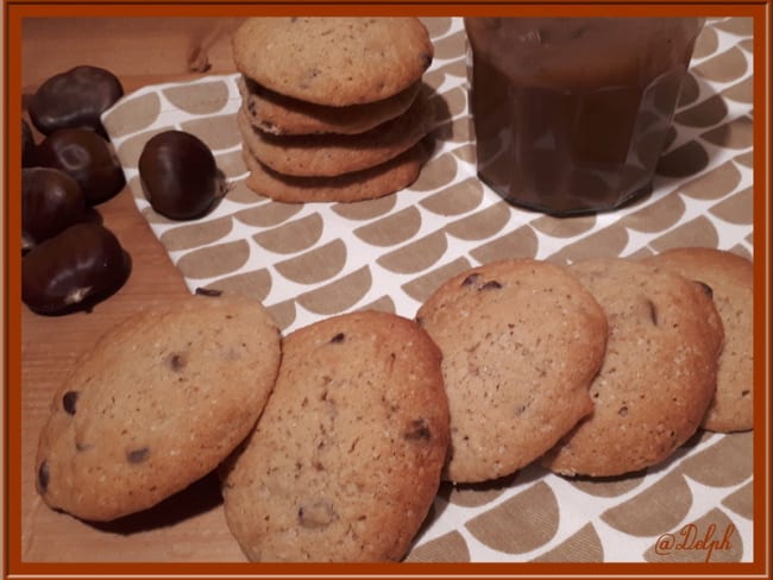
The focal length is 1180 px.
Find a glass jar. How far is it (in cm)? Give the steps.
Position in the image: (574, 106)
Endpoints: (477, 151), (701, 27)
Size in pixels = √((701 - 477)² + (151 - 27)²) = 256 px
Actual size ≈ 8.4 cm
Distance from the camera = focal length · actual size / size in pixels = 1180 · 8.4 / 256 = 38.7 cm
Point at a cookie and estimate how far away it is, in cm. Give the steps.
Position in the image: (343, 445)
Endpoints: (283, 559), (407, 321)
Size in pixels = √((407 - 283)² + (559 - 321)²) = 268 px
Actual size ≈ 7.4 cm
Distance from the camera = focal length · actual size / size in pixels = 1180 · 7.4 / 268 = 32.6 cm
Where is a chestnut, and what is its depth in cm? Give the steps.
Position in the image: (74, 270)
Endpoints: (22, 295), (121, 247)
Size in pixels = √((121 - 22)² + (295 - 247)²) = 110 px
Actual size ≈ 3.7 cm
Distance from the camera = focal length · actual size / size in pixels = 1180 · 3.7 / 110 = 39.7 cm
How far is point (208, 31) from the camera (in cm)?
52.0
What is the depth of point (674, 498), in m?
0.340
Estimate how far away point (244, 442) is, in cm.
33.4
